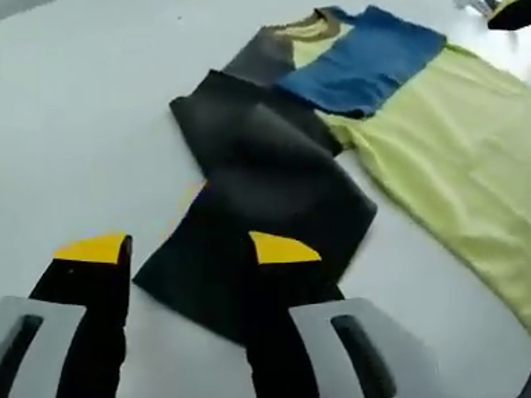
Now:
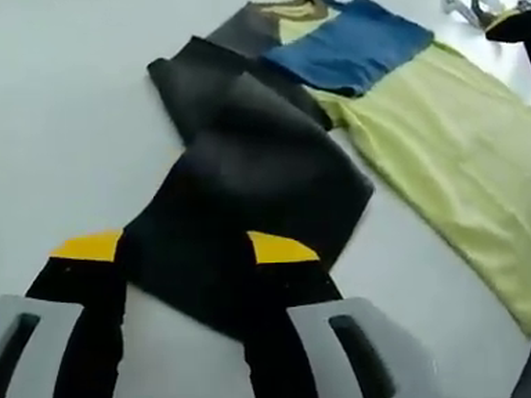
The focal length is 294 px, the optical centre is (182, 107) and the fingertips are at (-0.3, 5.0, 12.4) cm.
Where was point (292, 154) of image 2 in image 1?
[301, 179]
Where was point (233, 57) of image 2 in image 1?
[247, 88]
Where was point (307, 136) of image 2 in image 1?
[316, 162]
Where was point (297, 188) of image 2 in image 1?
[308, 214]
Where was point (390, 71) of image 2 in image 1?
[401, 85]
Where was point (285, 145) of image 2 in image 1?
[295, 171]
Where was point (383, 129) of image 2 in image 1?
[391, 147]
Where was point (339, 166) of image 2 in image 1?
[344, 190]
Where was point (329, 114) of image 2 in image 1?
[339, 138]
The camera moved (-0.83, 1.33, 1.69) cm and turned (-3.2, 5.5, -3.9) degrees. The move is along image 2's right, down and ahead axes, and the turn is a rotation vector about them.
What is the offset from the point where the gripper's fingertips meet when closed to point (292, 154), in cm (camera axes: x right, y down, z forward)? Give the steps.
Match in image 1: (301, 179)
Lens distortion: too large to triangulate
Depth by eye ≈ 14.7 cm
Right of the camera ≈ 5.8 cm
Down from the camera ≈ 2.5 cm
Offset = (right, down, depth) - fingertips = (5.8, 2.5, 14.7) - (-0.3, 5.0, 12.4) = (6.1, -2.5, 2.3) cm
Between the fingers? no
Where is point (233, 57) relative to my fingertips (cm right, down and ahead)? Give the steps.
Match in image 1: (247, 88)
Lens distortion: small
With the camera's turn undone = (247, 88) rotated by (3.2, -5.5, 3.9) degrees = (220, 75)
Disparity in y = 75 - 57 = 18 px
Pixels from centre = 75 - 107 = -32 px
Depth = (focal length * move down - pixels from centre * move ahead) / disparity = (294 * 1.33 - (-32) * 1.69) / 18 = (391.02 - (-54.08)) / 18 = 445.1 / 18 = 24.7 cm
Right of the camera = (x - centre x) * depth / focal length = (233 - 182) * 24.7 / 294 = 4.3 cm
Down from the camera = (y - centre y) * depth / focal length = (57 - 107) * 24.7 / 294 = -4.2 cm
Offset = (right, down, depth) - fingertips = (4.3, -4.2, 24.7) - (-0.3, 5.0, 12.4) = (4.6, -9.2, 12.3) cm
Between the fingers? no
